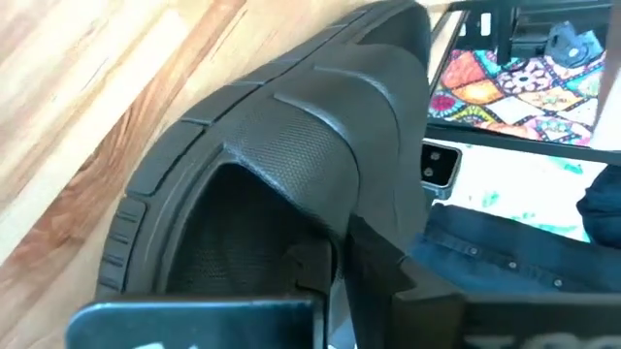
The straight-line distance between the surface at (330, 90) and the surface at (275, 134) is 3.0 centimetres.
The distance of the surface at (386, 68) from the surface at (254, 41) is about 6.0 centimetres.
Between the surface at (254, 41) and the surface at (418, 284), the object deeper in the scene is the surface at (254, 41).
The surface at (127, 35) and the surface at (418, 284) are 11.2 centimetres apart.
For the surface at (330, 90) versus the surface at (541, 333), closer to the camera is the surface at (541, 333).
Of the surface at (386, 68) and the surface at (275, 134), the shallower in depth is the surface at (275, 134).
The distance from the camera to the surface at (127, 35) comes out to 10.0 centimetres.
